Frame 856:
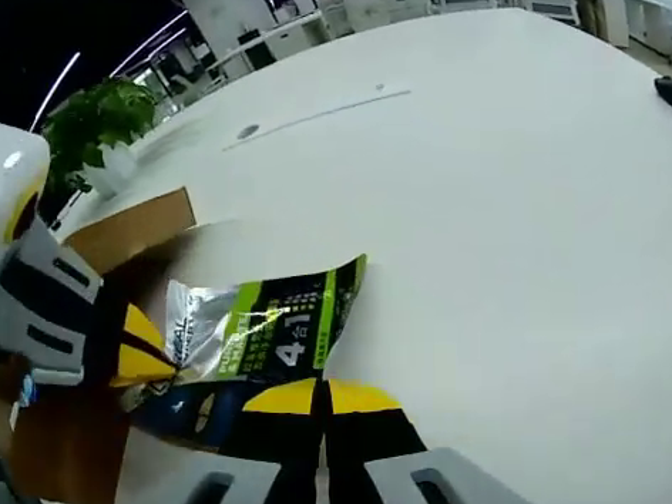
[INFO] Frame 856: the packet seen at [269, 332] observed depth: 16 centimetres
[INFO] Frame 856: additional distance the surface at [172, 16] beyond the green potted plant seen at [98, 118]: 329 centimetres
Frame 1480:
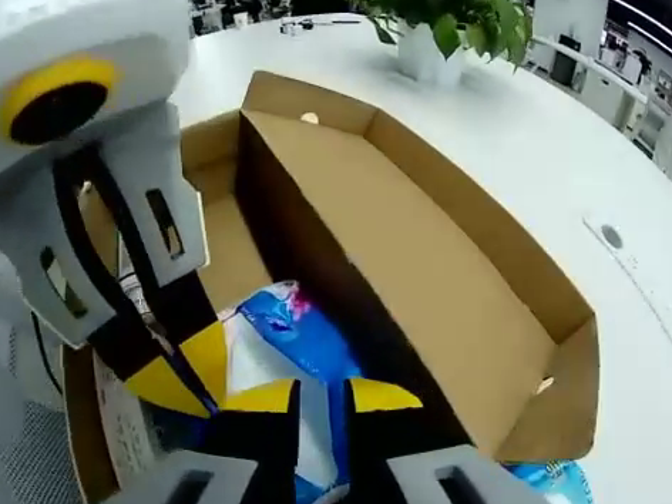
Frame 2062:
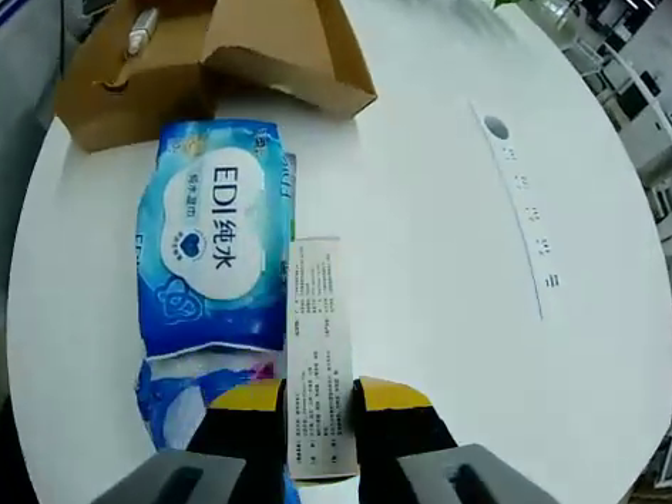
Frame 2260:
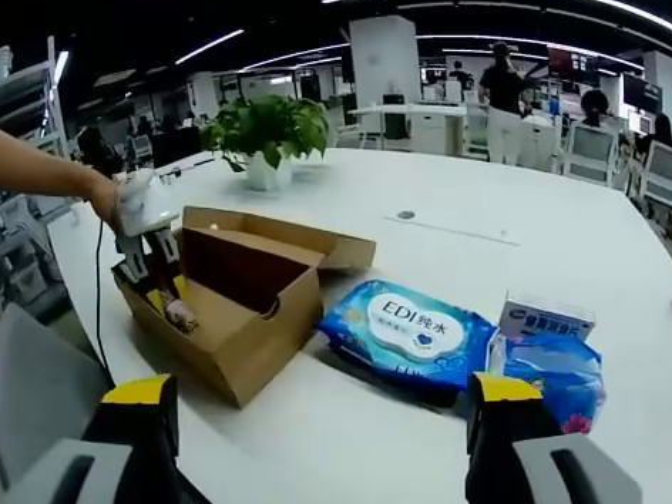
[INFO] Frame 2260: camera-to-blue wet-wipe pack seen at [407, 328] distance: 30 centimetres
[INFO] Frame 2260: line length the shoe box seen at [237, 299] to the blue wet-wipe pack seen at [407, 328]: 26 centimetres
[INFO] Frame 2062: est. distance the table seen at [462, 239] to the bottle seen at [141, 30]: 49 centimetres
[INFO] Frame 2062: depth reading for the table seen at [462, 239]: 27 centimetres
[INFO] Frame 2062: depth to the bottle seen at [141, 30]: 26 centimetres
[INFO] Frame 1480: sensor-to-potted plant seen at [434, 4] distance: 34 centimetres
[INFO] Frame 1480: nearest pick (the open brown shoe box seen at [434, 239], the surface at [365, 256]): the surface at [365, 256]
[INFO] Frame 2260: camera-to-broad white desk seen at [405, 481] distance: 19 centimetres
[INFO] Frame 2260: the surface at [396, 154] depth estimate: 112 centimetres
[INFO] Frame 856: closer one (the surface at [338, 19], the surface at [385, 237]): the surface at [385, 237]
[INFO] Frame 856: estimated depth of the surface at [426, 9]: 196 centimetres
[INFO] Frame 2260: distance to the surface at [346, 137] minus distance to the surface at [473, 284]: 276 centimetres
